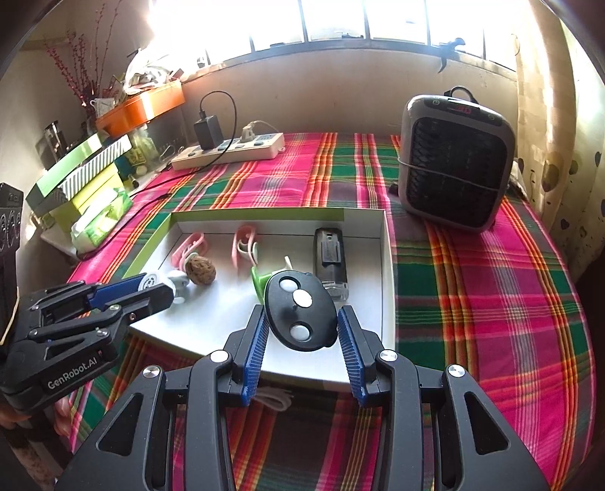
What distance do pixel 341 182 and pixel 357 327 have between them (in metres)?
0.236

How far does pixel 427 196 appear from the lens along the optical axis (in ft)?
0.663

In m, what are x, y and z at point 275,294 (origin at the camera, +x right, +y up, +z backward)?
(-0.013, -0.021, -0.116)

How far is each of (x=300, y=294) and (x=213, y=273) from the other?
0.113 m

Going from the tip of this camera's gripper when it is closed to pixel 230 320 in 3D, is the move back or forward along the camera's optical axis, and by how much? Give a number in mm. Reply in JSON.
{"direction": "forward", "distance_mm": 50}

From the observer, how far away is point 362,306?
172 mm

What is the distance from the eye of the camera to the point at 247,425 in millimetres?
122

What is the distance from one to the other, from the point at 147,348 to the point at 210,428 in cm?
17.4

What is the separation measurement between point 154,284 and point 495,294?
285mm

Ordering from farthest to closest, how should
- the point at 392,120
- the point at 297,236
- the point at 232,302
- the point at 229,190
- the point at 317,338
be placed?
the point at 392,120 > the point at 229,190 > the point at 297,236 > the point at 232,302 > the point at 317,338

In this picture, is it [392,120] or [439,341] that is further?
[392,120]

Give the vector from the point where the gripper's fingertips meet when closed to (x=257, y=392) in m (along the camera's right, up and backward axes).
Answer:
(-0.029, -0.054, -0.001)

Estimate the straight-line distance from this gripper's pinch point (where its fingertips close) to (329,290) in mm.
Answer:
45

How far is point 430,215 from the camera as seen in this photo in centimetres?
21.5

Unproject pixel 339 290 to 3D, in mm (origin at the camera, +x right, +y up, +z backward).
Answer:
(29, -27, -168)

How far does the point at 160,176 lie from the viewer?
45.8cm

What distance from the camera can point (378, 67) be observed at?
363mm

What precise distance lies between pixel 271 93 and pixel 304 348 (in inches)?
22.71

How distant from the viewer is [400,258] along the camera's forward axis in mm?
201

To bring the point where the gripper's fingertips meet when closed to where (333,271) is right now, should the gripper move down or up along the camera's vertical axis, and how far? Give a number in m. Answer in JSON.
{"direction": "up", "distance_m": 0.023}

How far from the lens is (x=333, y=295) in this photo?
175mm

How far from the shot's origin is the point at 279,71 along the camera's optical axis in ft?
1.404

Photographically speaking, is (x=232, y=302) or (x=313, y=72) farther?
(x=313, y=72)

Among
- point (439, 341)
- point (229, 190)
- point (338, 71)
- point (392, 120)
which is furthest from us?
point (392, 120)

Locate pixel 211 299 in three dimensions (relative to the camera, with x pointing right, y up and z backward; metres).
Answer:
(-0.080, -0.041, -0.196)

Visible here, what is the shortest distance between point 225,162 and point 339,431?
0.449 metres
